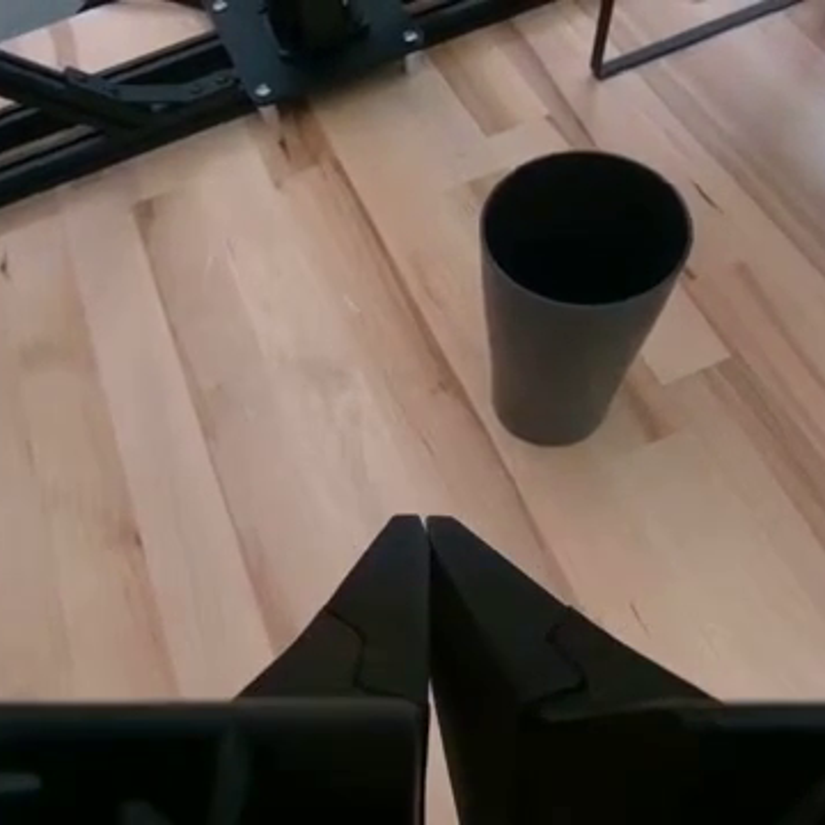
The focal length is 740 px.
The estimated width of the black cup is 2.6 inches.
